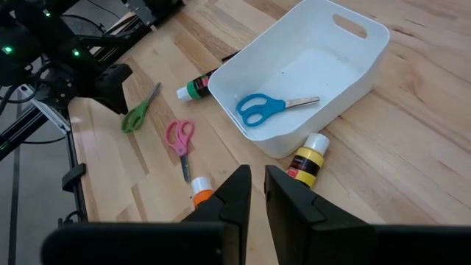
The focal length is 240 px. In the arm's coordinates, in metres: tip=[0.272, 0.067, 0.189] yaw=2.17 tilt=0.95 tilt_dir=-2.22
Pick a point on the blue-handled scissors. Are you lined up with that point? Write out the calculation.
Blue-handled scissors: at (275, 106)
Spot straight below the gripper: (318, 231)
Gap right in the picture ≈ -0.031 m
Gap up in the picture ≈ 0.173 m
Picture right, in the arm's axes = (cos(yaw), sin(yaw)) = (cos(2.17), sin(2.17)) = (-0.564, 0.826)
Picture up, in the arm's axes = (-sin(yaw), cos(yaw)) = (-0.826, -0.564)
Move = gap right × picture right + gap up × picture up = -0.031 × (-0.564, 0.826) + 0.173 × (-0.826, -0.564) = (-0.125, -0.123) m
Target = tip + move = (0.272, 0.067) + (-0.125, -0.123) = (0.147, -0.056) m
Distance to move = √((-0.125)² + (-0.123)²) = 0.175 m
Lined up (within 0.02 m)? 0.175 ≥ 0.02, so no
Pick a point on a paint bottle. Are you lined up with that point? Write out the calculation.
Paint bottle: at (307, 160)
Spot straight below the gripper: (318, 231)
Gap right in the picture ≈ 0.004 m
Gap up in the picture ≈ 0.073 m
Picture right, in the arm's axes = (cos(yaw), sin(yaw)) = (cos(2.17), sin(2.17)) = (-0.564, 0.826)
Picture up, in the arm's axes = (-sin(yaw), cos(yaw)) = (-0.826, -0.564)
Move = gap right × picture right + gap up × picture up = 0.004 × (-0.564, 0.826) + 0.073 × (-0.826, -0.564) = (-0.063, -0.038) m
Target = tip + move = (0.272, 0.067) + (-0.063, -0.038) = (0.209, 0.029) m
Distance to move = √((-0.063)² + (-0.038)²) = 0.074 m
Lined up (within 0.02 m)? 0.074 ≥ 0.02, so no
